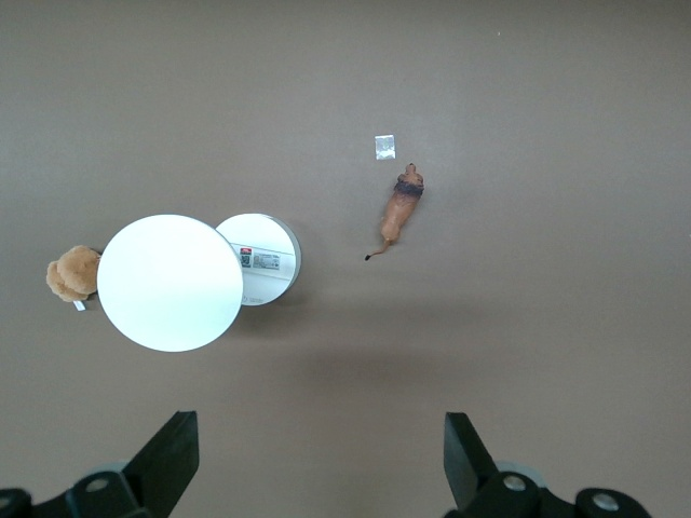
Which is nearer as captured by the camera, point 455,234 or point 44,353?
point 455,234

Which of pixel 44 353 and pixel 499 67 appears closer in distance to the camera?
pixel 499 67

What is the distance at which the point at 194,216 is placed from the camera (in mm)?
557

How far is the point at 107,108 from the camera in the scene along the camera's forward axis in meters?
0.546

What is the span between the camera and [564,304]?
54.2 centimetres

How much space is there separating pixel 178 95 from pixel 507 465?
658mm

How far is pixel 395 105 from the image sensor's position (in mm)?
523

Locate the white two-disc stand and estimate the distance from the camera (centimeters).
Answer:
[171, 282], 34.3 centimeters

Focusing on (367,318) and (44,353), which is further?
(44,353)

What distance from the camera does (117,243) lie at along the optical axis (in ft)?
1.100

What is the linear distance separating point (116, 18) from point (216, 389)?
506 mm

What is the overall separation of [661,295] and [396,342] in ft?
1.132

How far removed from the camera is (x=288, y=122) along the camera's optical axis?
0.534 metres

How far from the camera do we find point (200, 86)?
21.06 inches

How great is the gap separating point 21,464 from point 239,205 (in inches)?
20.36

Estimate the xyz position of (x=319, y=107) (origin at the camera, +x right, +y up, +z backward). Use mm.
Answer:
(-38, 198, -529)

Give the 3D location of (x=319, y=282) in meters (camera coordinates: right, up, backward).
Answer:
(-0.040, -0.025, -0.559)

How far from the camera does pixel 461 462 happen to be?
0.411 feet
